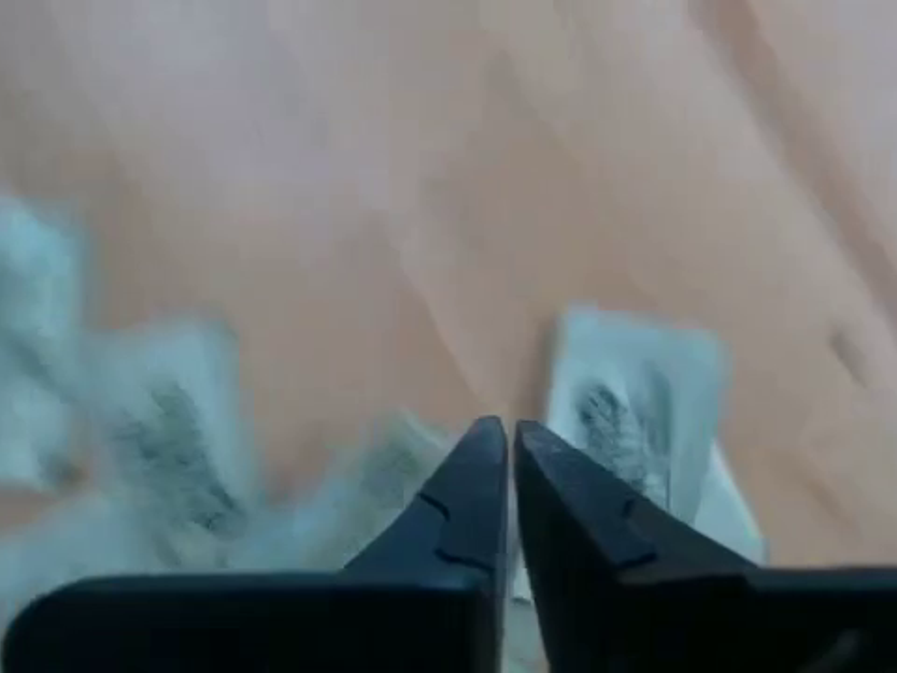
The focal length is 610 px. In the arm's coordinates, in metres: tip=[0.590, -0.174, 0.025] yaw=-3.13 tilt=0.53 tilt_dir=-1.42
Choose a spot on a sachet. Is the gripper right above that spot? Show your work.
Sachet: at (636, 421)
Spot straight below the gripper: (518, 440)
Offset right in the image: about 0.025 m
Offset up in the image: about 0.004 m
Image right, in the arm's axes = (cos(yaw), sin(yaw)) = (cos(-3.13), sin(-3.13)) = (-1.000, -0.012)
Image up, in the arm's axes = (-sin(yaw), cos(yaw)) = (0.012, -1.000)
Move = offset right * image right + offset up * image up = 0.025 * (-1.000, -0.012) + 0.004 * (0.012, -1.000) = (-0.025, -0.004) m
Goal = tip + move = (0.590, -0.174) + (-0.025, -0.004) = (0.565, -0.178) m
Distance to move = sqrt((-0.025)^2 + (-0.004)^2) = 0.025 m
Lined up (within 0.02 m)? 0.025 >= 0.02, so no
